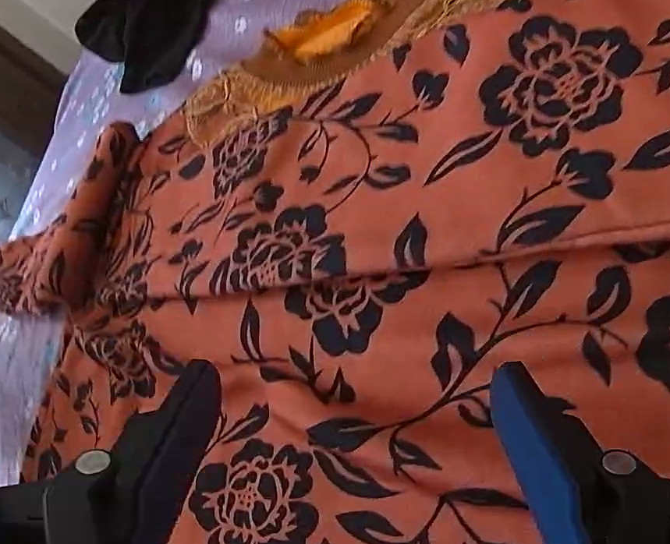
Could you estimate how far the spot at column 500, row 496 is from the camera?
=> 13.7cm
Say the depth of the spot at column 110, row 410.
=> 27.8cm
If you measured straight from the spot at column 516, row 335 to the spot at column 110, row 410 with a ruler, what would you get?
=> 25.0cm
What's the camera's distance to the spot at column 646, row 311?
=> 13.4cm
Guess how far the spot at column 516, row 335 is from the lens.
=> 16.0cm
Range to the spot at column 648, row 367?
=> 12.9cm
